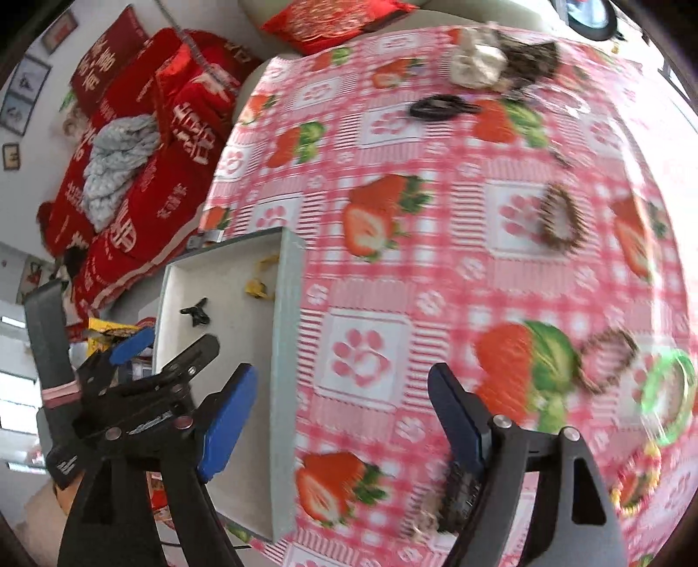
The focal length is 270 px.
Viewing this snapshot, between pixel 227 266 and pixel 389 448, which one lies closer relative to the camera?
pixel 389 448

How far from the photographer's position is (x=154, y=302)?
106.4cm

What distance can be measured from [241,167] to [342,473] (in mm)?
410

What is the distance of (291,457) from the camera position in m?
0.200

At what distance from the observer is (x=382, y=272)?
21.3 cm

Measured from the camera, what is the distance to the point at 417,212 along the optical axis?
21.2 centimetres

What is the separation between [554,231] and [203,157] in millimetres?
1032

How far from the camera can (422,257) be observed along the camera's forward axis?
0.201m

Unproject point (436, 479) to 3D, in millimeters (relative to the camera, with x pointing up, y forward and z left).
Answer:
(-134, 156, -70)

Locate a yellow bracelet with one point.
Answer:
(258, 286)

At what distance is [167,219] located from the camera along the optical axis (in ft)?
3.295

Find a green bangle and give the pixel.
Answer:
(668, 393)

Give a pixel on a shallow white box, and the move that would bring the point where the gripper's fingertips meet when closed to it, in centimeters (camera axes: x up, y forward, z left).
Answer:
(286, 314), offset (2.3, 8.5, 4.6)

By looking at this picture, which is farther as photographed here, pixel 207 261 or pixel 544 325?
pixel 207 261

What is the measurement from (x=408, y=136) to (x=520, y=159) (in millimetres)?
115

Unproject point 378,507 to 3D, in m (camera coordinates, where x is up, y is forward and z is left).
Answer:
(-0.170, 0.167, -0.029)

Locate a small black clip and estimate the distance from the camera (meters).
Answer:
[196, 311], 0.280 meters

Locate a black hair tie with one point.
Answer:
(439, 107)

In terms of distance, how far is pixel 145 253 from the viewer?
3.704 ft

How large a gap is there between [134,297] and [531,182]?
2.054 metres

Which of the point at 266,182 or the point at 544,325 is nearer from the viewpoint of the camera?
the point at 544,325

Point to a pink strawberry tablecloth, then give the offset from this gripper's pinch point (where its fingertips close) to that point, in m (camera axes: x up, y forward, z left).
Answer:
(436, 262), offset (0.063, 0.067, -0.072)

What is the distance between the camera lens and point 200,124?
0.675 metres
